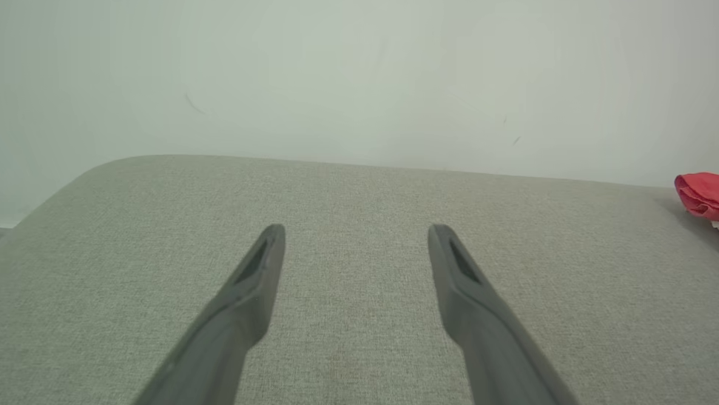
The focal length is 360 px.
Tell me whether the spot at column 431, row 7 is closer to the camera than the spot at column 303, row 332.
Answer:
No
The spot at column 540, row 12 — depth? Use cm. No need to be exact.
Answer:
54
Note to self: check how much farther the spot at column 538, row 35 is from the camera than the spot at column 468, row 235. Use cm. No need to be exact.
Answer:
21
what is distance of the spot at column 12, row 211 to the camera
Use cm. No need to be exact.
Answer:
67
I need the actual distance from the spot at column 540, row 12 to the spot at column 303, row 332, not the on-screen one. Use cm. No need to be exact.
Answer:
57
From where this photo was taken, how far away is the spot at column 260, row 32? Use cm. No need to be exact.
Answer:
53
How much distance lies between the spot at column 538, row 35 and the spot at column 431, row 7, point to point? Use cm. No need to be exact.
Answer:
18
